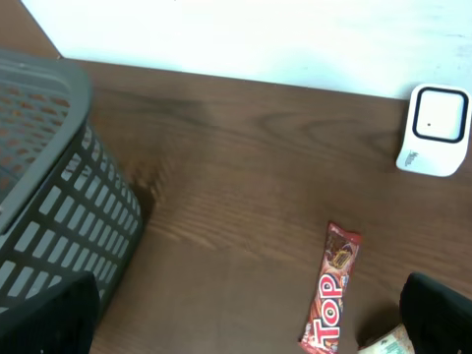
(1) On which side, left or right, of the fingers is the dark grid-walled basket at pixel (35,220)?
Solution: left
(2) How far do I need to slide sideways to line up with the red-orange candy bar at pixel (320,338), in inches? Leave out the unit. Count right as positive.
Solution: +3.7
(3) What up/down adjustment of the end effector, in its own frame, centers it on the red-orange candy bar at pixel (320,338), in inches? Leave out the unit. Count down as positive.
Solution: +11.7
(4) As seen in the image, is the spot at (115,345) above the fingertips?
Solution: no
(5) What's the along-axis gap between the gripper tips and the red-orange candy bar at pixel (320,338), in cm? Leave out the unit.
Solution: 20.7
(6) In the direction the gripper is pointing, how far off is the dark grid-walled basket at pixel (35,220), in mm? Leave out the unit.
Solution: 164
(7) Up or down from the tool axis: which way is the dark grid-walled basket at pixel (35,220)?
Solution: down
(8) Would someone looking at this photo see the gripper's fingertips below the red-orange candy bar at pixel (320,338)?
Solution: no
